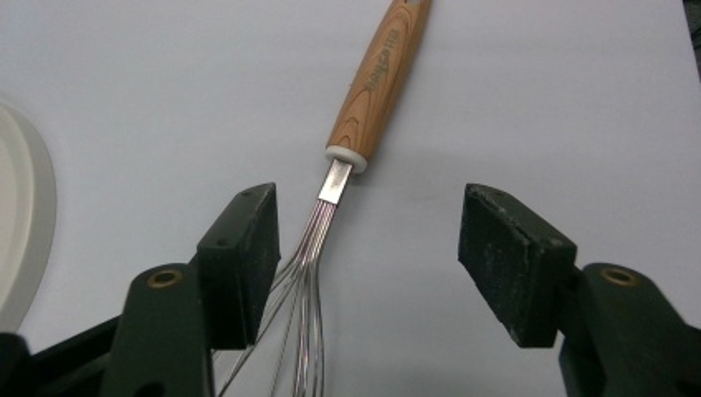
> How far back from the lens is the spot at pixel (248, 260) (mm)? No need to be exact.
about 76 mm
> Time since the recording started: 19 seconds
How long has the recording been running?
19 seconds
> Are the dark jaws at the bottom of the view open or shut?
The jaws are open, with a wide gap between them.
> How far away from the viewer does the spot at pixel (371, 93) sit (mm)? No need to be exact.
about 165 mm
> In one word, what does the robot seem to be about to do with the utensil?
Grasping
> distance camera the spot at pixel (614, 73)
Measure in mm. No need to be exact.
about 173 mm
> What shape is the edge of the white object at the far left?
Its visible edge is curved, like part of a circle.
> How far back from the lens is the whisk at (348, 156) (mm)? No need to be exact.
about 158 mm
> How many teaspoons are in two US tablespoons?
Six teaspoons
